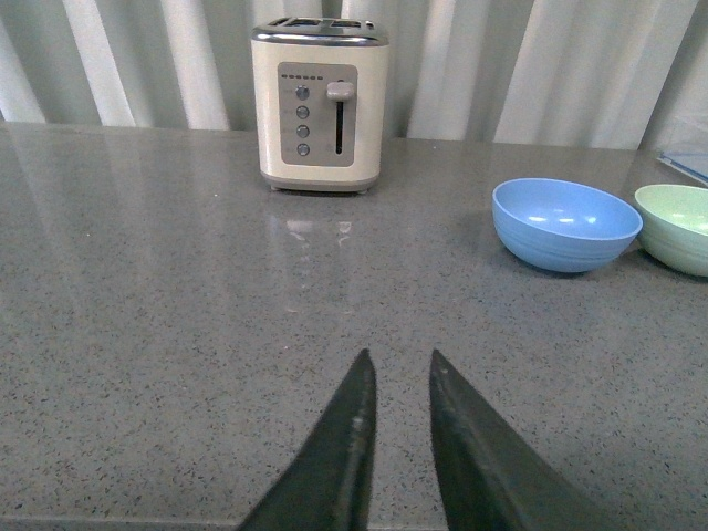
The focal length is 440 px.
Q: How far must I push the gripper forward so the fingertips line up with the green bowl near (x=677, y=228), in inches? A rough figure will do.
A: 11 inches.
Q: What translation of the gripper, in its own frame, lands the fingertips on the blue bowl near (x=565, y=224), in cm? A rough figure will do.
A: 22 centimeters right, 12 centimeters down, 35 centimeters forward.
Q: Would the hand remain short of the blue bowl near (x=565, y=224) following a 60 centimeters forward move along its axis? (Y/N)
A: N.
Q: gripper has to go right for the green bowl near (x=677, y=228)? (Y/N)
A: Y.
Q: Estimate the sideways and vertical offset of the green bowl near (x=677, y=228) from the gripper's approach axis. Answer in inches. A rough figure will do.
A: 11 inches right, 4 inches down.
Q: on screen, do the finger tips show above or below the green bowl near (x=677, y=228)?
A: Below.
